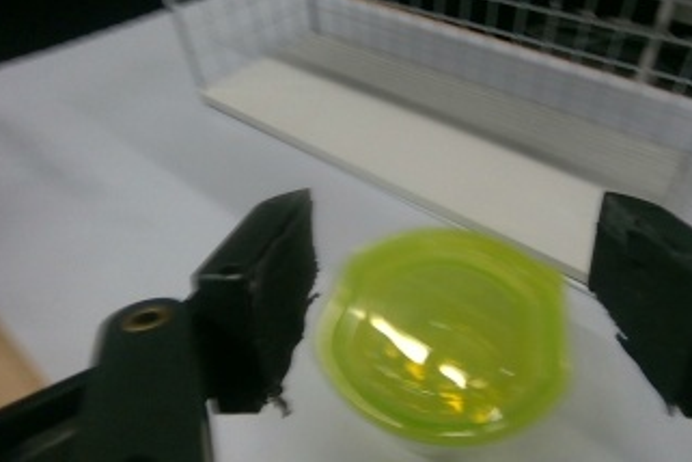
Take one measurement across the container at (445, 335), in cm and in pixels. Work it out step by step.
True span ≈ 10.2 cm
Edges: (317, 337), (565, 337)
Span in the image = 565 - 317 = 248 px
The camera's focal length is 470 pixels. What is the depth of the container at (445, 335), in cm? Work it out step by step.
Depth = focal length * true span / span in the image = 470 * 10.2 / 248 = 19.3 cm
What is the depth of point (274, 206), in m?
0.088
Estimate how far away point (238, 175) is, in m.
0.367
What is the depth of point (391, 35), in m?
0.533
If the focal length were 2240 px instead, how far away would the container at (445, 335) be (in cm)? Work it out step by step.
Depth = focal length * true span / span in the image = 2240 * 10.2 / 248 = 92.1 cm
